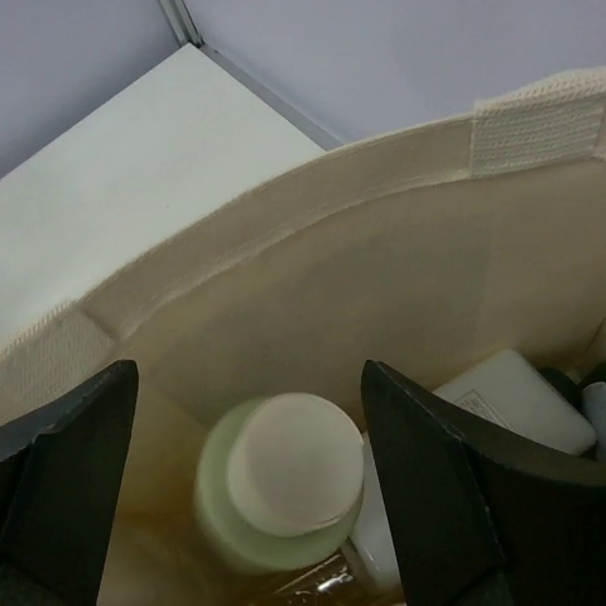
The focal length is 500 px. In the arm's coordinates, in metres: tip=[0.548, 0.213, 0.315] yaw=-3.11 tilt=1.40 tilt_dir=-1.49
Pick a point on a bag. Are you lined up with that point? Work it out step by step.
Bag: at (423, 249)
Where the gripper would land if lowered straight down: (347, 508)
Gap right in the picture ~ 0.063 m
Gap up in the picture ~ 0.065 m
Picture right, in the arm's axes = (cos(yaw), sin(yaw)) = (cos(-3.11), sin(-3.11)) = (-1.000, -0.032)
Picture up, in the arm's axes = (-sin(yaw), cos(yaw)) = (0.032, -1.000)
Move = gap right * picture right + gap up * picture up = 0.063 * (-1.000, -0.032) + 0.065 * (0.032, -1.000) = (-0.061, -0.067) m
New position = tip + move = (0.548, 0.213) + (-0.061, -0.067) = (0.487, 0.146) m
Distance to move = sqrt((-0.061)**2 + (-0.067)**2) = 0.091 m
Lined up (within 0.02 m)? 0.091 >= 0.02, so no
